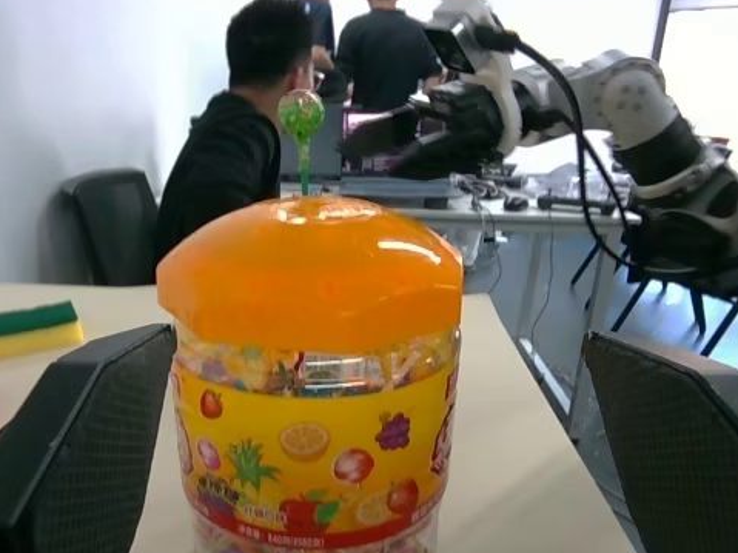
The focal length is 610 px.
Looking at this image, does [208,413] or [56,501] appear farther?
[208,413]

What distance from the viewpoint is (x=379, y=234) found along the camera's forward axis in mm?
241

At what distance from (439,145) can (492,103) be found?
0.044 meters

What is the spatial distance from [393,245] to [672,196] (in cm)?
31.4

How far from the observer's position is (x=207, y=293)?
0.240 meters

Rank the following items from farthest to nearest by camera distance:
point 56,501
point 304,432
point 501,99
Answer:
point 501,99
point 304,432
point 56,501

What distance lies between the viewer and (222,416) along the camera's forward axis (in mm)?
244

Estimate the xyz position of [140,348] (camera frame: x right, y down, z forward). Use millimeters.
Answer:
(-32, 10, 84)

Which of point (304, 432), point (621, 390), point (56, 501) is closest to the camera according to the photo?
point (56, 501)

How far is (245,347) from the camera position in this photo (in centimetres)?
23.3

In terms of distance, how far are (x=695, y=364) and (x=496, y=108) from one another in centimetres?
36.9

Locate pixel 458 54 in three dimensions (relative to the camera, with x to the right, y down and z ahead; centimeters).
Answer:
(5.8, -14.6, 40.9)

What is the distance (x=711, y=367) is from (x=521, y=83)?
40.9 cm

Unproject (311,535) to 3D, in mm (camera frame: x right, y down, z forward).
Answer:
(-24, 110, 252)

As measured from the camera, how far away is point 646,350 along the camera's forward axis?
0.279 feet

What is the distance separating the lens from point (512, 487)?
0.418 metres

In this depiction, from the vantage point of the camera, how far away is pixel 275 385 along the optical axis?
9.21 inches

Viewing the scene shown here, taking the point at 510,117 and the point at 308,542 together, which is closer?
the point at 308,542

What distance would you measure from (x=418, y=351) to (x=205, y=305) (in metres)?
0.086

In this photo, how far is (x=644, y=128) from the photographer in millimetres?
443

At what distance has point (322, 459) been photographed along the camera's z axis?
0.241 m

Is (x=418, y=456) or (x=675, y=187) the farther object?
(x=675, y=187)
